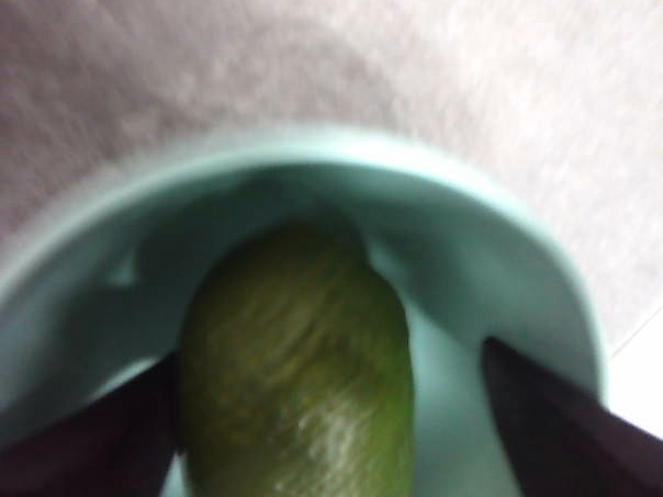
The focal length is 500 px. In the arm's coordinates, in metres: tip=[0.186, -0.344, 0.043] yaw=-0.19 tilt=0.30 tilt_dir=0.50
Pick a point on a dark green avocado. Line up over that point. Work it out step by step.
Dark green avocado: pixel (296, 375)
Going straight down, the gripper lands at: (345, 353)
Gap right in the picture ≈ -0.017 m
Gap up in the picture ≈ 0.012 m, after correcting for the viewing angle (in raw pixels, the point is below the landing spot)
Picture right, in the arm's axes = (cos(yaw), sin(yaw)) = (cos(-0.19), sin(-0.19)) = (0.982, -0.189)
Picture up, in the arm's axes = (-sin(yaw), cos(yaw)) = (0.189, 0.982)
Move = gap right × picture right + gap up × picture up = -0.017 × (0.982, -0.189) + 0.012 × (0.189, 0.982) = (-0.014, 0.015) m
Target = tip + move = (0.186, -0.344) + (-0.014, 0.015) = (0.172, -0.329) m
Distance to move = √((-0.014)² + 0.015²) = 0.021 m
Already lined up (within 0.02 m)? 0.021 ≥ 0.02, so no
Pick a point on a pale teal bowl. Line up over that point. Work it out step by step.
Pale teal bowl: pixel (313, 157)
Going straight down, the gripper lands at: (345, 353)
Gap right in the picture ≈ -0.005 m
Gap up in the picture ≈ 0.048 m
Picture right, in the arm's axes = (cos(yaw), sin(yaw)) = (cos(-0.19), sin(-0.19)) = (0.982, -0.189)
Picture up, in the arm's axes = (-sin(yaw), cos(yaw)) = (0.189, 0.982)
Move = gap right × picture right + gap up × picture up = -0.005 × (0.982, -0.189) + 0.048 × (0.189, 0.982) = (0.004, 0.048) m
Target = tip + move = (0.186, -0.344) + (0.004, 0.048) = (0.190, -0.296) m
Distance to move = √(0.004² + 0.048²) = 0.048 m
Already lined up (within 0.02 m)? 0.048 ≥ 0.02, so no
